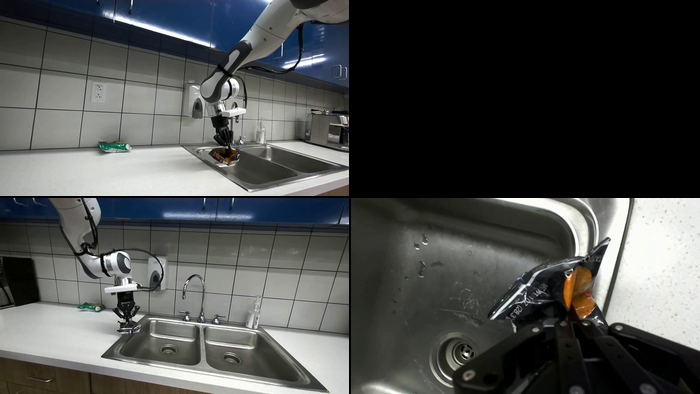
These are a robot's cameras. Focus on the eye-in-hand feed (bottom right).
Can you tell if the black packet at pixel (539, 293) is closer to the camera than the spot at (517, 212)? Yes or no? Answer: Yes
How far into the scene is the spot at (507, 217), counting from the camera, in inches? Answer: 12.0 in.
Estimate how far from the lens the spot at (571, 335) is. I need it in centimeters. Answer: Around 11.2 cm.
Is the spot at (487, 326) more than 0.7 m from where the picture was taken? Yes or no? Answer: No
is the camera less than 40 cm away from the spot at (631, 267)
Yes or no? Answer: Yes
